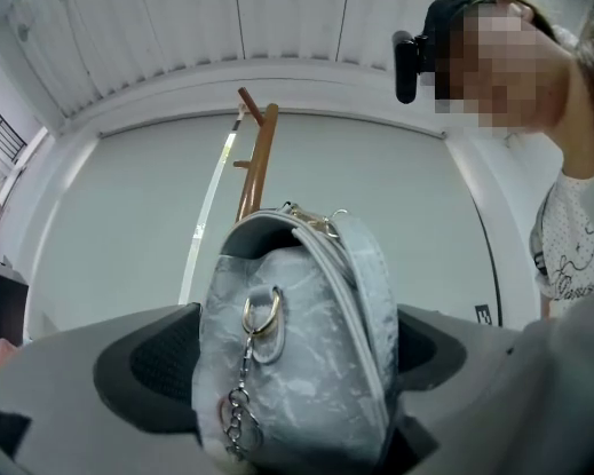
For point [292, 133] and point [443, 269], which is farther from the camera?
point [292, 133]
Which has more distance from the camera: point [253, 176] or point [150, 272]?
point [150, 272]
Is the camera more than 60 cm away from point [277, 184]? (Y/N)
Y
